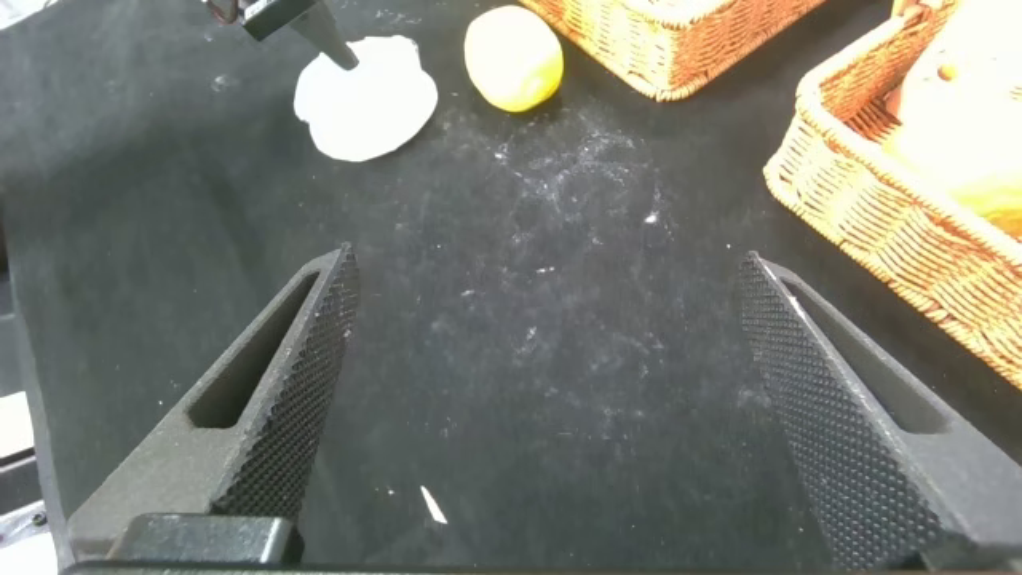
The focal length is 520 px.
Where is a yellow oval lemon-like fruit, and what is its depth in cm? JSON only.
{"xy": [513, 47], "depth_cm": 35.1}
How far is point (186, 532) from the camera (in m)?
0.065
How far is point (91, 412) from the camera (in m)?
0.334
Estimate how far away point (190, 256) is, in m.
0.377
